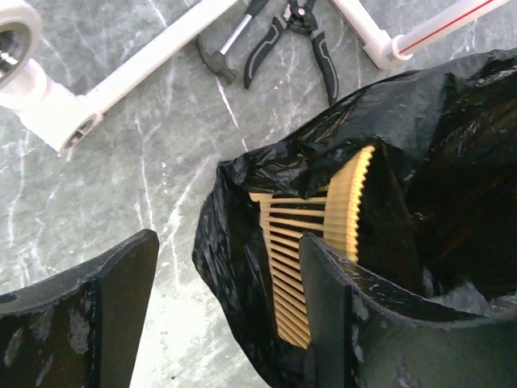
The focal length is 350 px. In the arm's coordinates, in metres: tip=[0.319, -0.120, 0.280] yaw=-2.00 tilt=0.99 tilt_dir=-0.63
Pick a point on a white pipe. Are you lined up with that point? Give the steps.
White pipe: at (112, 89)
Going straight down, the gripper lands at: (170, 226)
Offset right in the image ≈ -0.068 m
Offset up in the image ≈ 0.143 m
Image right, in the arm's axes = (cos(yaw), sin(yaw)) = (cos(-2.00), sin(-2.00)) = (-0.416, -0.909)
Image up, in the arm's axes = (-sin(yaw), cos(yaw)) = (0.909, -0.416)
Move = offset right × image right + offset up × image up = -0.068 × (-0.416, -0.909) + 0.143 × (0.909, -0.416) = (0.158, 0.002) m
Target = tip + move = (0.319, -0.120) + (0.158, 0.002) = (0.477, -0.118) m
Distance to move = √(0.158² + 0.002²) = 0.158 m
Lined up (within 0.02 m)? 0.158 ≥ 0.02, so no
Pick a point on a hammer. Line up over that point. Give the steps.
Hammer: at (215, 61)
Going straight down, the gripper lands at: (170, 226)
Offset right in the image ≈ 0.044 m
Offset up in the image ≈ 0.193 m
Image right, in the arm's axes = (cos(yaw), sin(yaw)) = (cos(-2.00), sin(-2.00)) = (-0.416, -0.909)
Image up, in the arm's axes = (-sin(yaw), cos(yaw)) = (0.909, -0.416)
Move = offset right × image right + offset up × image up = 0.044 × (-0.416, -0.909) + 0.193 × (0.909, -0.416) = (0.157, -0.120) m
Target = tip + move = (0.319, -0.120) + (0.157, -0.120) = (0.476, -0.240) m
Distance to move = √(0.157² + (-0.120)²) = 0.198 m
Lined up to begin with (within 0.02 m)? 0.198 ≥ 0.02, so no
